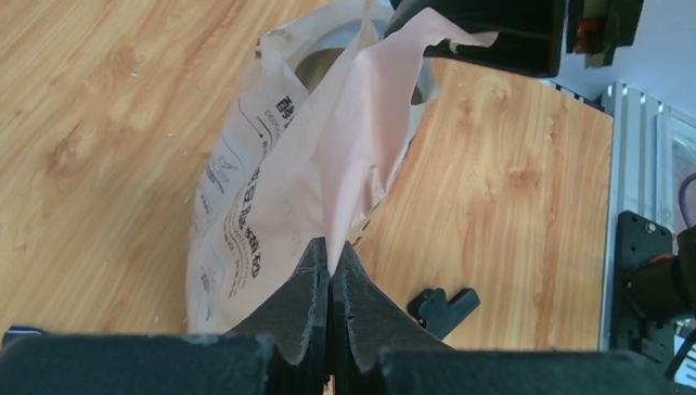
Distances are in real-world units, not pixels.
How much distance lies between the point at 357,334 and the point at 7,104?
0.47m

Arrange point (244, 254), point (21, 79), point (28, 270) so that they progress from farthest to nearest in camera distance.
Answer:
point (21, 79) > point (28, 270) > point (244, 254)

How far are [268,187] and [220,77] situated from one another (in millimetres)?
334

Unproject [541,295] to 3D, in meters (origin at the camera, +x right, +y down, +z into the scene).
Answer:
(0.203, 0.103, 0.497)

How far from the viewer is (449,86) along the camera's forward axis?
57.8 centimetres

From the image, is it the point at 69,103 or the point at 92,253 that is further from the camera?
the point at 69,103

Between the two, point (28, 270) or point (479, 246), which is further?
point (479, 246)

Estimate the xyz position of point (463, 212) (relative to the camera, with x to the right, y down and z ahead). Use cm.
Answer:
(12.4, 1.6, 51.0)

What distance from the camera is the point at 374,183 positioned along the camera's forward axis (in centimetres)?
13.8

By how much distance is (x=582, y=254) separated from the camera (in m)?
0.53

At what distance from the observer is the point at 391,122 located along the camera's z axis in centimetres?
14.6

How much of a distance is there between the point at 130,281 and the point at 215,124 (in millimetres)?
171

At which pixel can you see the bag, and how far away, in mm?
(268, 178), 195 mm

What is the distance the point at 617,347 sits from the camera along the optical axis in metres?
0.49

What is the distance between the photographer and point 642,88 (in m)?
0.68

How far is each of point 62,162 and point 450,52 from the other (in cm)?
35.7

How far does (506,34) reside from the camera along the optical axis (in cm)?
19.9

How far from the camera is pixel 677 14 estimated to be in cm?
57.3
